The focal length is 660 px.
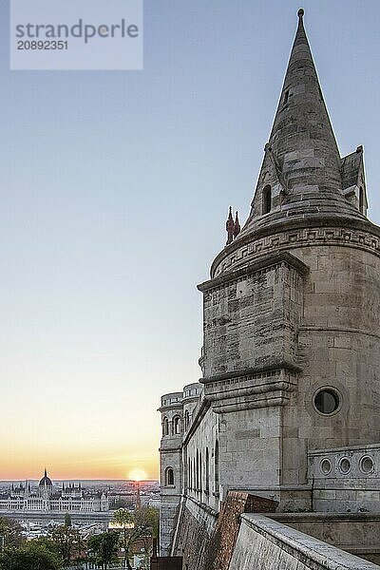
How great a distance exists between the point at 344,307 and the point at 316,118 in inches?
225

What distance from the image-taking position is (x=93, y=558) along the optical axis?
2736 inches

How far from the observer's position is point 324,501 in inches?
497

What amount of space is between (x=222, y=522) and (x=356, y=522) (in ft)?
10.8

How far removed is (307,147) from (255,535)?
10.6 m

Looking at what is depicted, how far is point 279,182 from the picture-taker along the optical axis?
53.9 feet

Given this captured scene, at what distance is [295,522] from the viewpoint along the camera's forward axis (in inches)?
388

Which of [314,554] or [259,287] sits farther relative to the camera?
[259,287]

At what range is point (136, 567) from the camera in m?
73.7

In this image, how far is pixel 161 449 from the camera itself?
46469 millimetres

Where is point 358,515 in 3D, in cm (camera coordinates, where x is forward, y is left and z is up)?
(998, -256, -350)

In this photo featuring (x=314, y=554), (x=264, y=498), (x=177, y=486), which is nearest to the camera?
(x=314, y=554)

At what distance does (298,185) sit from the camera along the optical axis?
53.7ft

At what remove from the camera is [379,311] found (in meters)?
15.1

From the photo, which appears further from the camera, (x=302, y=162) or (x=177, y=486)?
(x=177, y=486)

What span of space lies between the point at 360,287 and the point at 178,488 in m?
31.4

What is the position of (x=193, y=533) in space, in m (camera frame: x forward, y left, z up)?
(23.33, -0.12, -8.82)

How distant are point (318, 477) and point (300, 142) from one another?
27.8ft

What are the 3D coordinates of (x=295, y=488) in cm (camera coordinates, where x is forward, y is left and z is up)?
(1309, -211, -406)

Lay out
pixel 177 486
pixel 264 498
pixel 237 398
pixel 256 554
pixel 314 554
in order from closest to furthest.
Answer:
pixel 314 554 → pixel 256 554 → pixel 264 498 → pixel 237 398 → pixel 177 486

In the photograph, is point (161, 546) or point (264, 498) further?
point (161, 546)

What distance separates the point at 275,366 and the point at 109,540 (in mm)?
60634

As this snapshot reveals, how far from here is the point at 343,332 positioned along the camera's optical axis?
14.4 metres
